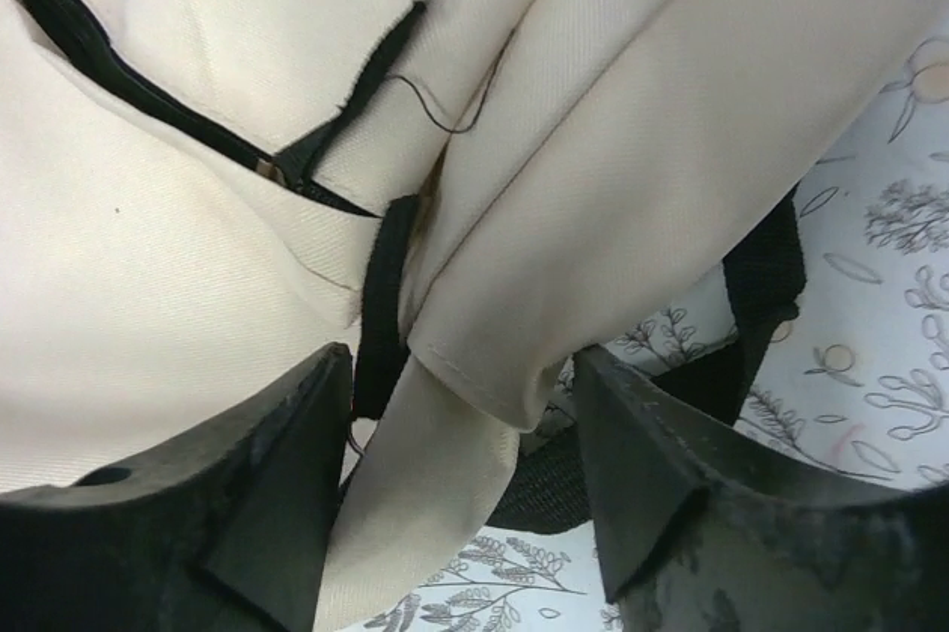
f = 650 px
(1) Please report the distance between the lens and the black zipper track at (56,8).
a) 4.2 inches
b) 9.1 inches
Solution: b
(2) what's the forward distance to the cream fabric at (131,279) from the fingertips along the gripper's pointing direction
a) 0.4 inches
b) 0.8 inches
c) 1.4 inches
d) 2.4 inches
Solution: d
(3) The black strap at (544,507) within 2 inches of the fingers' ends?
a) No
b) Yes
Solution: a
(4) On which side, left or right, of the fingers is the black zipper track at (56,8)?
a) right
b) left
Solution: b
(5) How far should the hand move laterally to line up with the cream fabric at (131,279)?
a) 4.5 inches right
b) 4.5 inches left
Solution: b
